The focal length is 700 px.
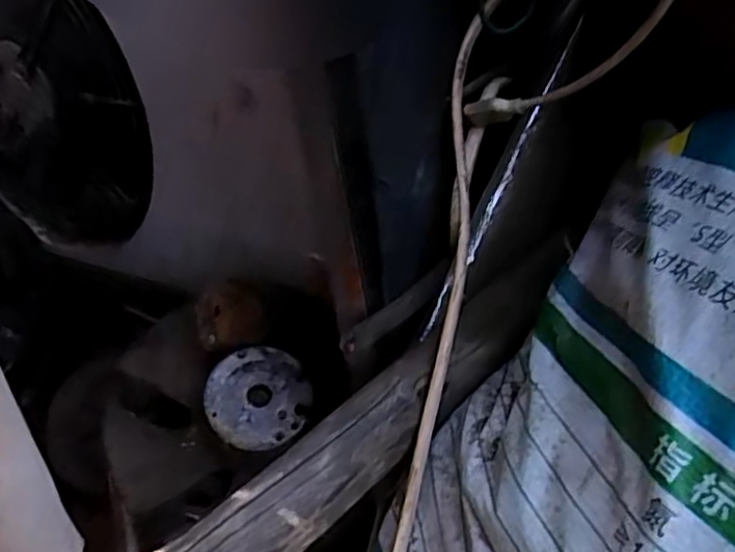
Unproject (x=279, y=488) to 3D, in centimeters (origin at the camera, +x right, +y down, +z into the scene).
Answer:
(-3.4, 8.2, 26.9)

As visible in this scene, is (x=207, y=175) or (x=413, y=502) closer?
(x=413, y=502)

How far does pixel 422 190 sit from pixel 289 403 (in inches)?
6.40

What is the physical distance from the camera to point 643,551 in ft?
0.63

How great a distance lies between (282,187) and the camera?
1.825 ft

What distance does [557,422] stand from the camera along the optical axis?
0.807 ft

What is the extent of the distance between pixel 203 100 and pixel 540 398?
0.36 meters

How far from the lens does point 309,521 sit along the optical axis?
270 mm

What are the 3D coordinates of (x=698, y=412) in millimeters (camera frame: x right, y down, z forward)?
(93, 39, 197)

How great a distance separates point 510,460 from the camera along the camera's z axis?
25.1cm

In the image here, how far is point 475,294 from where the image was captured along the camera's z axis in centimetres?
35.7

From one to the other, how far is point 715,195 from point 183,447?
33.8cm

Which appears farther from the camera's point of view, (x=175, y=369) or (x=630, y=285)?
(x=175, y=369)

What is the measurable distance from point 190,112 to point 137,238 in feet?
0.59

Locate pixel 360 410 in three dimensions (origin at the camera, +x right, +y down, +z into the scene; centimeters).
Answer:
(-0.3, 5.7, 29.9)

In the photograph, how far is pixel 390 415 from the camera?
298mm

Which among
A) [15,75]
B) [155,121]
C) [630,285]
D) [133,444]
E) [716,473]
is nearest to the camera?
[716,473]

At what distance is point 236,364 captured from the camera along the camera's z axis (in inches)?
17.16

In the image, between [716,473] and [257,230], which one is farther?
[257,230]

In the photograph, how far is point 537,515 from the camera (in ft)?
0.75

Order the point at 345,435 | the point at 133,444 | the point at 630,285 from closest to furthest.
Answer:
the point at 630,285 → the point at 345,435 → the point at 133,444

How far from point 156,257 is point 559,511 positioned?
0.52m

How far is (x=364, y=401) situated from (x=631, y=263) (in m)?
0.12
